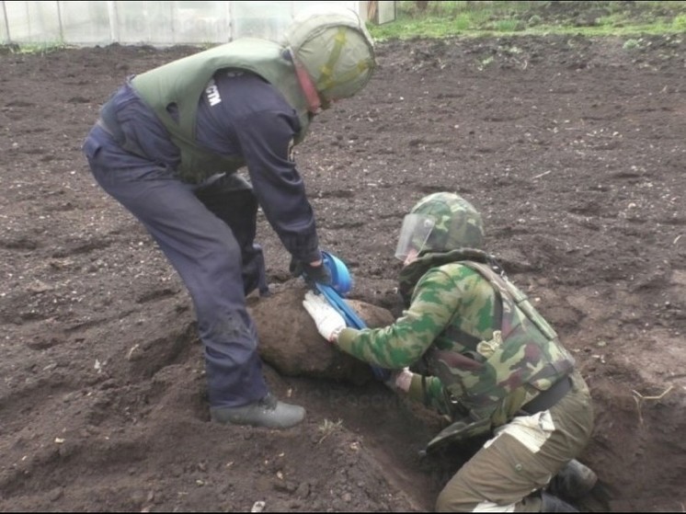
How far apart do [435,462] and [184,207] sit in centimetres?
159

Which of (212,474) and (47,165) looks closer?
(212,474)

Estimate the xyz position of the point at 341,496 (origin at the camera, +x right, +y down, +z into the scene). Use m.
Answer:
(-0.01, 0.89, 3.07)

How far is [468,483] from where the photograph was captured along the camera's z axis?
333cm

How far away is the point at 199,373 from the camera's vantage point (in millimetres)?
3773

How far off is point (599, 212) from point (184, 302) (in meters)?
3.20

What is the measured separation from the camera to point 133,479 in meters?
3.21

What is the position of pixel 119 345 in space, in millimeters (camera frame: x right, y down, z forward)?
(-1134, 447, 4195)

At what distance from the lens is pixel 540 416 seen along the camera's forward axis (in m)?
3.34

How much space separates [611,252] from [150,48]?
10.2 m

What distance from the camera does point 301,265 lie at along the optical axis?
3.68m

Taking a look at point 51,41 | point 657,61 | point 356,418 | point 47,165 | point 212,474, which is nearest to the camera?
point 212,474

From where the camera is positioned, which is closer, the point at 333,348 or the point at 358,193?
the point at 333,348

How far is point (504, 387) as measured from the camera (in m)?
3.33

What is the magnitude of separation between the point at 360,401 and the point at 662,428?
141 cm

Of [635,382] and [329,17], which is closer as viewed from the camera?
[329,17]

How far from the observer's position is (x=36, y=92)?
393 inches

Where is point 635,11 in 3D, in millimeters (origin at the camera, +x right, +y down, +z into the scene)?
(5349, -4484, 15133)

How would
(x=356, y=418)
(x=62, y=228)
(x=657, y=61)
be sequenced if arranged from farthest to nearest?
(x=657, y=61)
(x=62, y=228)
(x=356, y=418)

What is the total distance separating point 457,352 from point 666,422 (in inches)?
47.6

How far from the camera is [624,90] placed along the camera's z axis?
937 centimetres

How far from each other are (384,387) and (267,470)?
946 mm

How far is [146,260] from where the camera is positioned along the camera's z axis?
5379 mm
